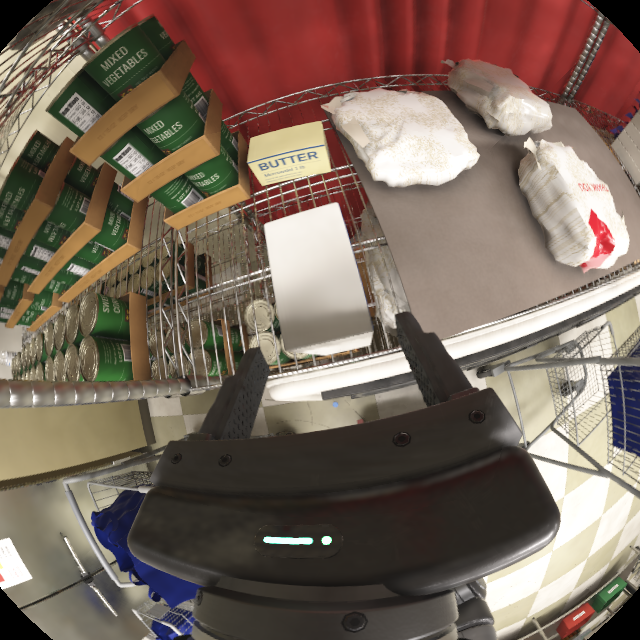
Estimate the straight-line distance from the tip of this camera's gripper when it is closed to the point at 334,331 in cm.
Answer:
1.0

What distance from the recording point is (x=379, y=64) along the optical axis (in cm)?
42.0

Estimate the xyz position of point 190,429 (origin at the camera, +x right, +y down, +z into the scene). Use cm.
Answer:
(-88.9, 75.2, 145.5)

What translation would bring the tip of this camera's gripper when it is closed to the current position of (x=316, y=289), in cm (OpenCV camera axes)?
(-0.8, -3.5, 1.1)

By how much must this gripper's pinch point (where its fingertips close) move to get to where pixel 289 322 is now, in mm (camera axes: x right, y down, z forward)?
(-25, -13, 11)

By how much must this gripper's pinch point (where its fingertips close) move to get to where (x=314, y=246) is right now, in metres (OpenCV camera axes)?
(-0.009, -0.066, 0.016)

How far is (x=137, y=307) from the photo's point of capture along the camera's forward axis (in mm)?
368

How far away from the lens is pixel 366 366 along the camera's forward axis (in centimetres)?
56.3

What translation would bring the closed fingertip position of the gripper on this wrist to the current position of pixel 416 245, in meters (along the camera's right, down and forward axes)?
(0.125, -0.116, 0.159)

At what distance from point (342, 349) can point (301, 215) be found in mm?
148

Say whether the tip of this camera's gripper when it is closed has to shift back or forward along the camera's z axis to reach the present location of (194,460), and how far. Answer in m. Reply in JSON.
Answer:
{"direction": "back", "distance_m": 0.089}

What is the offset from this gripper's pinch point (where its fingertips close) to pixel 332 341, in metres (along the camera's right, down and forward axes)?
(0.003, -0.001, 0.006)

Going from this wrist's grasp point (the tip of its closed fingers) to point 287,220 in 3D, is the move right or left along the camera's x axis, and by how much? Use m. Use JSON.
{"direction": "left", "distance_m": 0.030}

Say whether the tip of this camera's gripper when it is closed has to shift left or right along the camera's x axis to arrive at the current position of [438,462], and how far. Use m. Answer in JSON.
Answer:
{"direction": "right", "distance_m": 0.021}

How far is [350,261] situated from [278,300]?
0.181 feet

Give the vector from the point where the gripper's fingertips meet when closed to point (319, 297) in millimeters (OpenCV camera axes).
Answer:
(-6, -30, 10)

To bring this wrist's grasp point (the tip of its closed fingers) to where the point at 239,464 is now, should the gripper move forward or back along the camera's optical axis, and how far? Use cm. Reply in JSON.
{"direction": "back", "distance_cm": 9.3}

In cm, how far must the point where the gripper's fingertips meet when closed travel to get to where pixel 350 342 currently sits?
4.8

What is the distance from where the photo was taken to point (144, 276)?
2.177 feet

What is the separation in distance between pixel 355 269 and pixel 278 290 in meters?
0.054
